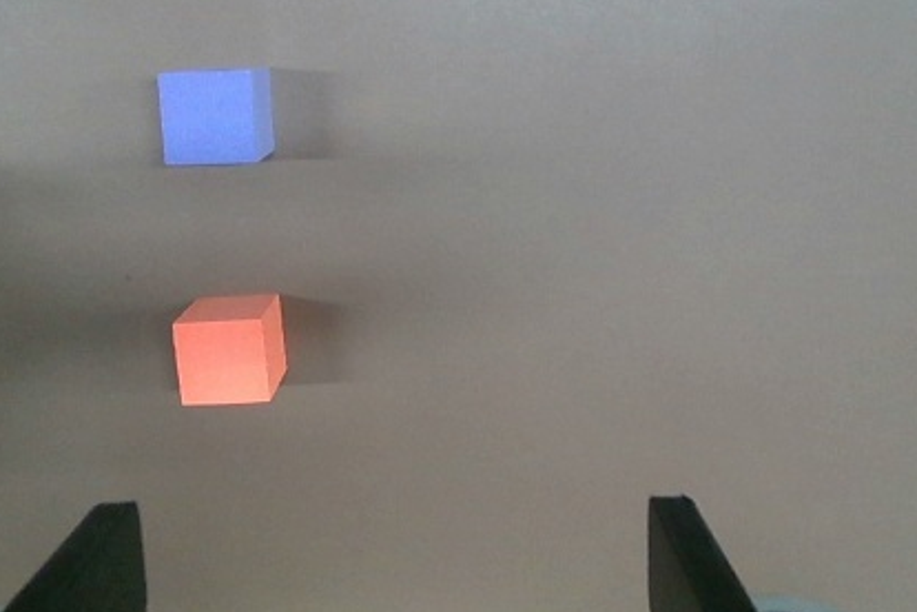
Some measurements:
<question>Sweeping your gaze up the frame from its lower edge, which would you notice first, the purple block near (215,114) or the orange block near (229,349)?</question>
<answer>The orange block.</answer>
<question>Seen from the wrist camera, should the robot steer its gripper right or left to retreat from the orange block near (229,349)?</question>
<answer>Right.</answer>
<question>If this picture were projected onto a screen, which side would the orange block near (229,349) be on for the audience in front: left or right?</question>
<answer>Left.</answer>
